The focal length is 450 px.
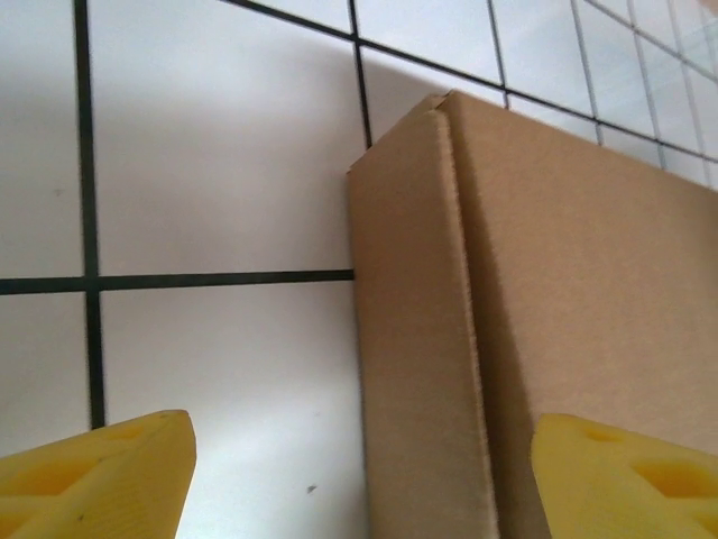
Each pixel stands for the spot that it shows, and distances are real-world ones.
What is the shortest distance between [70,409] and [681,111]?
50.4cm

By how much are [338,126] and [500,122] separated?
64 mm

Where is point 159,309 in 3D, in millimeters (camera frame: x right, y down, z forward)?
(-56, 11, 126)

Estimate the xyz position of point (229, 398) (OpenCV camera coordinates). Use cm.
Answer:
(-3.8, 3.8, 13.2)

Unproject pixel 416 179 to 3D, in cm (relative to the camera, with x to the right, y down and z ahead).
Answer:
(1.8, -2.8, 13.4)

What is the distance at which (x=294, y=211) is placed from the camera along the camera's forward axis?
15.6 centimetres

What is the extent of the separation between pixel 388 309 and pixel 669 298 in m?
0.116

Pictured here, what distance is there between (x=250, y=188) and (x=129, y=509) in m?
0.102

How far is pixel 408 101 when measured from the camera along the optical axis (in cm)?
19.9

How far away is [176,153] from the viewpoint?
0.446ft

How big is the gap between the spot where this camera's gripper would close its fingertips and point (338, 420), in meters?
0.061

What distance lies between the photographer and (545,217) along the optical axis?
0.454 feet

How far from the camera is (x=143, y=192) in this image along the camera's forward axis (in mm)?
129

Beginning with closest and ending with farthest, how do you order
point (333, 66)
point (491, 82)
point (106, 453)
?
point (106, 453) → point (333, 66) → point (491, 82)

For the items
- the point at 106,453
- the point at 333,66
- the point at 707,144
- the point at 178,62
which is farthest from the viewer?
the point at 707,144

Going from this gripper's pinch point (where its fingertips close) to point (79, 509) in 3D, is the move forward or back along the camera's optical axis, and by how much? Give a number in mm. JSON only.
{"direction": "back", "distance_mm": 35}

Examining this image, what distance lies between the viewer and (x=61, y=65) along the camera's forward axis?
122 mm

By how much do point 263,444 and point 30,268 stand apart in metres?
0.080

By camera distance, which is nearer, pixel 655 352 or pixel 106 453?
pixel 106 453

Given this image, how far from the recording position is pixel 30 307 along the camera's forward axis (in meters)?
0.109

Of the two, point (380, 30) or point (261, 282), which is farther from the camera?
point (380, 30)

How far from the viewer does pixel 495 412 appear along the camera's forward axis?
116mm

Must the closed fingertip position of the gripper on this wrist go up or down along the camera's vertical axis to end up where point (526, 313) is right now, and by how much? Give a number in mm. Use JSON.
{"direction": "up", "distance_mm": 23}

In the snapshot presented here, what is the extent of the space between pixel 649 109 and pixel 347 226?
0.328m

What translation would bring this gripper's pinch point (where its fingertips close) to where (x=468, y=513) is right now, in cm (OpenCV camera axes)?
(2.8, 2.9, 2.1)

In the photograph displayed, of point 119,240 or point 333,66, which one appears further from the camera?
point 333,66

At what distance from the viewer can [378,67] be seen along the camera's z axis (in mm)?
191
